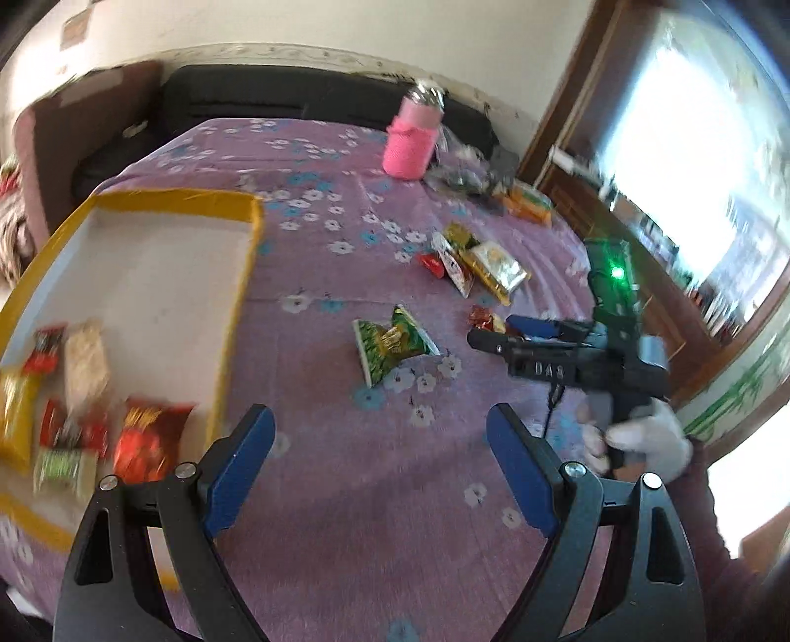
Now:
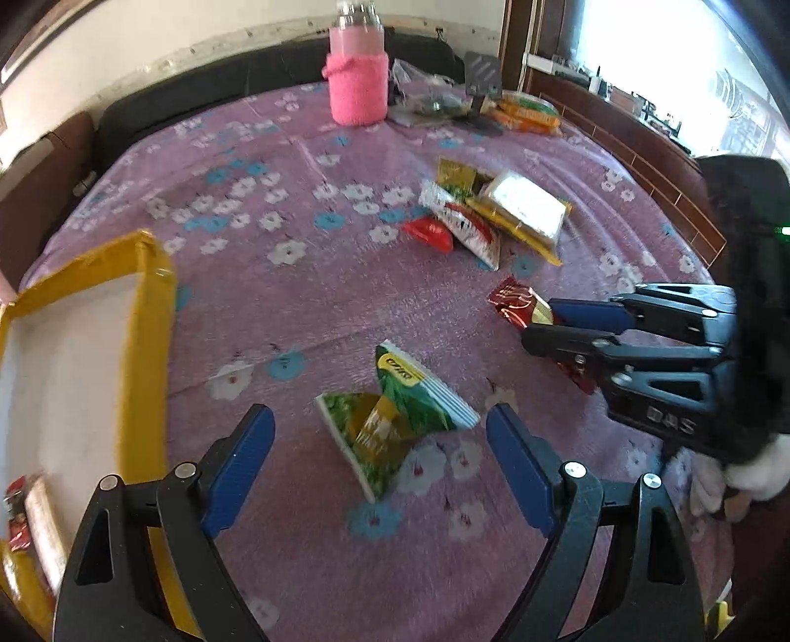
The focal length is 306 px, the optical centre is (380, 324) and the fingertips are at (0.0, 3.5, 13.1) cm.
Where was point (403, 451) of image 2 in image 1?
[394, 361]
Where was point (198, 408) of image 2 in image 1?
[270, 312]
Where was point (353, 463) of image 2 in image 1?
[364, 361]
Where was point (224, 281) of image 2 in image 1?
[296, 249]
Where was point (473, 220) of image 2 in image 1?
[460, 264]
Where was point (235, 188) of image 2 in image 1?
[307, 194]
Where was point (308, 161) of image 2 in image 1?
[362, 193]
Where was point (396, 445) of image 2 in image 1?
[392, 354]
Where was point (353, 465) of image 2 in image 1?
[364, 363]
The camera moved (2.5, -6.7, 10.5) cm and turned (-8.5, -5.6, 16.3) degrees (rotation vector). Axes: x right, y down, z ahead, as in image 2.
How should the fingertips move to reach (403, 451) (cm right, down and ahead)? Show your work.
Match in image 1: (394, 361)
Lens distortion: small
Corrected for the turn = (394, 361) rotated by (8.5, 5.6, -16.3) degrees = (427, 306)
Shift in y = 306 - 451 = -145 px
Pixels from centre = 306 - 324 = -18 px
Depth = (focal length * move down - pixels from centre * move ahead) / shift = (306 * (-6.7) - (-18) * 10.5) / (-145) = (-2050.2 - (-189)) / (-145) = -1861.2 / (-145) = 12.8 cm
Right of the camera ~ 1.1 cm
Down from the camera ~ 5.7 cm
From the fingertips = (right, down, depth) - fingertips = (1.1, 5.7, 12.8) - (0.0, 3.5, 13.1) = (1.1, 2.2, -0.3) cm
Between the fingers? no
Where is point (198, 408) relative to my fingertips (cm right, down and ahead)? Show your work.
Match in image 1: (270, 312)
Lens distortion: too large to triangulate
Depth ~ 13.6 cm
Right of the camera ~ -9.6 cm
Down from the camera ~ 4.4 cm
From the fingertips = (right, down, depth) - fingertips = (-9.6, 4.4, 13.6) - (0.0, 3.5, 13.1) = (-9.6, 0.9, 0.5) cm
Between the fingers? no
